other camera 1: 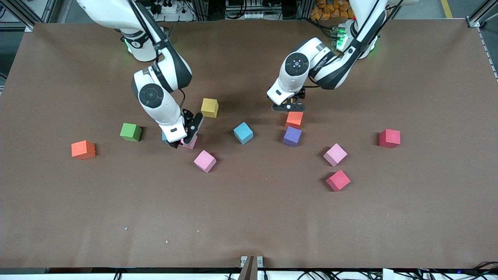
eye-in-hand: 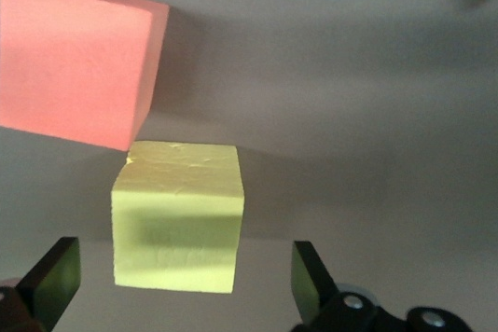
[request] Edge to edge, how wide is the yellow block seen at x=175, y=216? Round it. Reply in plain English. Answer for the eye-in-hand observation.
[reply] About 6 centimeters across.
